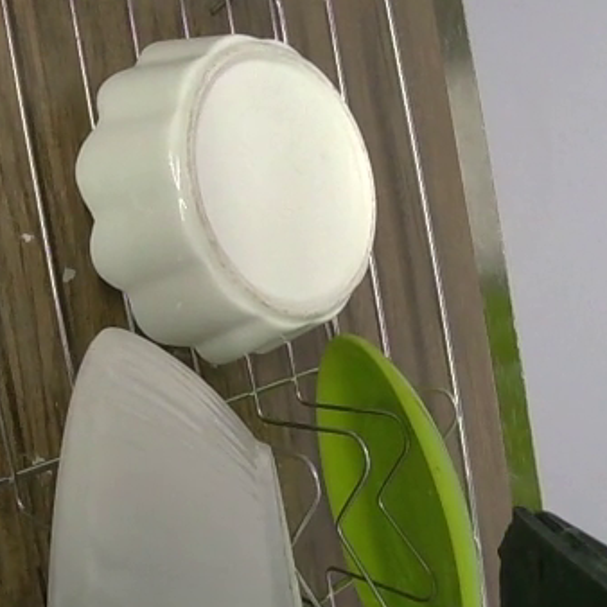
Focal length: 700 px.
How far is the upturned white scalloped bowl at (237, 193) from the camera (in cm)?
27.2
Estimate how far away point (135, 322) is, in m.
0.275
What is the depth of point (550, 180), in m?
0.496
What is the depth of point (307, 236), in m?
0.281
